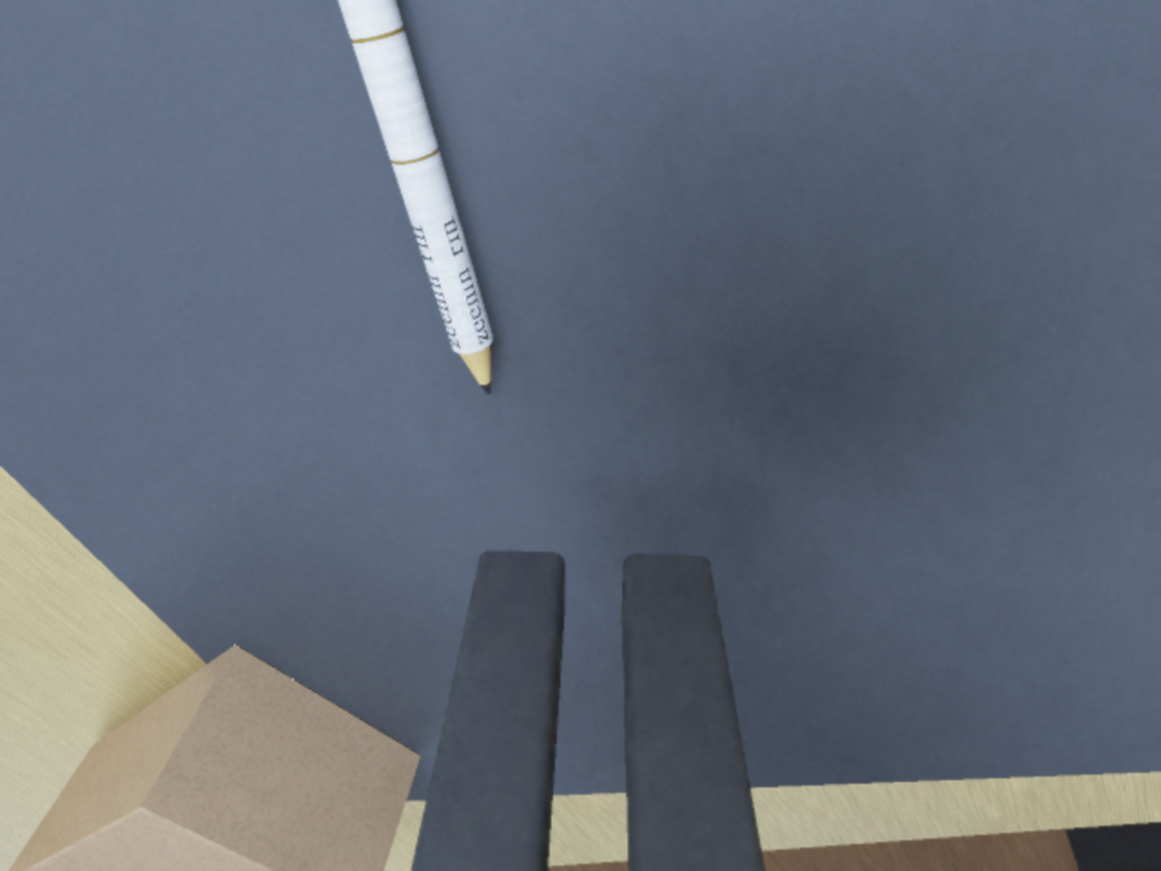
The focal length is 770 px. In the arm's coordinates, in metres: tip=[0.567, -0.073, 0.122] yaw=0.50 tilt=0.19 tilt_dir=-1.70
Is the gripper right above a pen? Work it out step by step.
Pen: pixel (421, 175)
Spot straight below the gripper: (632, 349)
Error right in the image ~ -0.035 m
Error up in the image ~ 0.036 m
Image right, in the arm's axes = (cos(yaw), sin(yaw)) = (cos(0.50), sin(0.50)) = (0.878, 0.479)
Image up, in the arm's axes = (-sin(yaw), cos(yaw)) = (-0.479, 0.878)
Move = error right * image right + error up * image up = -0.035 * (0.878, 0.479) + 0.036 * (-0.479, 0.878) = (-0.048, 0.015) m
New position = tip + move = (0.567, -0.073) + (-0.048, 0.015) = (0.519, -0.058) m
Distance to move = sqrt((-0.048)**2 + 0.015**2) = 0.050 m
Lined up (within 0.02 m)? 0.050 >= 0.02, so no
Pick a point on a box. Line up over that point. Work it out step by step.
Box: pixel (231, 782)
Spot straight below the gripper: (632, 349)
Error right in the image ~ -0.105 m
Error up in the image ~ -0.130 m
Image right, in the arm's axes = (cos(yaw), sin(yaw)) = (cos(0.50), sin(0.50)) = (0.878, 0.479)
Image up, in the arm's axes = (-sin(yaw), cos(yaw)) = (-0.479, 0.878)
Move = error right * image right + error up * image up = -0.105 * (0.878, 0.479) + (-0.130) * (-0.479, 0.878) = (-0.030, -0.164) m
New position = tip + move = (0.567, -0.073) + (-0.030, -0.164) = (0.537, -0.237) m
Distance to move = sqrt((-0.030)**2 + (-0.164)**2) = 0.167 m
Lined up before moving (within 0.02 m)? 0.167 >= 0.02, so no
